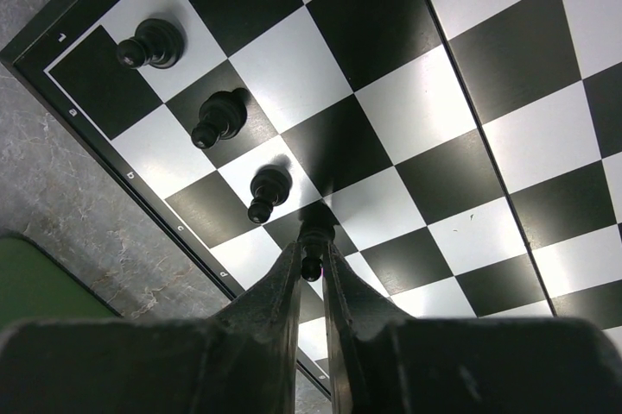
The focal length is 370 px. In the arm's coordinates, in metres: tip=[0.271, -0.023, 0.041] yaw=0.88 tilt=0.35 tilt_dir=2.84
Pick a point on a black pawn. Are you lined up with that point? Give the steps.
Black pawn: pixel (154, 47)
Going straight down, the gripper lands at: (316, 230)
Offset right in the picture ≈ -0.048 m
Offset up in the picture ≈ 0.076 m
Picture right, in the arm's axes = (cos(yaw), sin(yaw)) = (cos(0.88), sin(0.88)) = (0.637, 0.771)
Picture up, in the arm's axes = (-sin(yaw), cos(yaw)) = (-0.771, 0.637)
Move = offset right × picture right + offset up × picture up = -0.048 × (0.637, 0.771) + 0.076 × (-0.771, 0.637) = (-0.089, 0.011) m
Target = tip + move = (0.271, -0.023) + (-0.089, 0.011) = (0.182, -0.012) m
Length of the move = √((-0.089)² + 0.011²) = 0.090 m
Lined up (within 0.02 m)? 0.090 ≥ 0.02, so no
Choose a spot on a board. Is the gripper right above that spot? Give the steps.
Board: pixel (474, 122)
Going straight down, the gripper lands at: (316, 230)
Offset right in the picture ≈ 0.056 m
Offset up in the picture ≈ 0.052 m
Picture right, in the arm's axes = (cos(yaw), sin(yaw)) = (cos(0.88), sin(0.88)) = (0.637, 0.771)
Picture up, in the arm's axes = (-sin(yaw), cos(yaw)) = (-0.771, 0.637)
Move = offset right × picture right + offset up × picture up = 0.056 × (0.637, 0.771) + 0.052 × (-0.771, 0.637) = (-0.004, 0.076) m
Target = tip + move = (0.271, -0.023) + (-0.004, 0.076) = (0.267, 0.053) m
Length of the move = √((-0.004)² + 0.076²) = 0.076 m
Lined up (within 0.02 m)? 0.076 ≥ 0.02, so no
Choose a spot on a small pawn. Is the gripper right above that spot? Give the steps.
Small pawn: pixel (222, 112)
Going straight down, the gripper lands at: (316, 230)
Offset right in the picture ≈ -0.031 m
Offset up in the picture ≈ 0.053 m
Picture right, in the arm's axes = (cos(yaw), sin(yaw)) = (cos(0.88), sin(0.88)) = (0.637, 0.771)
Picture up, in the arm's axes = (-sin(yaw), cos(yaw)) = (-0.771, 0.637)
Move = offset right × picture right + offset up × picture up = -0.031 × (0.637, 0.771) + 0.053 × (-0.771, 0.637) = (-0.061, 0.010) m
Target = tip + move = (0.271, -0.023) + (-0.061, 0.010) = (0.210, -0.013) m
Length of the move = √((-0.061)² + 0.010²) = 0.062 m
Lined up (within 0.02 m)? 0.062 ≥ 0.02, so no
